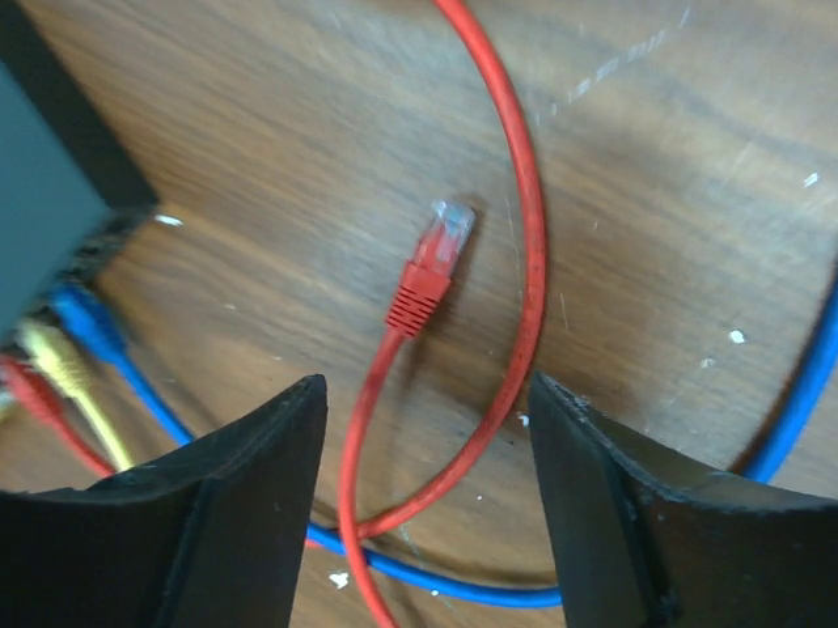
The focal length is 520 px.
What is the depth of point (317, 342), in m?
0.19
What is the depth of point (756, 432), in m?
0.15
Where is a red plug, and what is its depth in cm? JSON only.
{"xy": [426, 278], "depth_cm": 15.9}
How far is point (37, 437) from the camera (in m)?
0.26
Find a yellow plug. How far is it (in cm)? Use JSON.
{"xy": [56, 359], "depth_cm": 21.4}
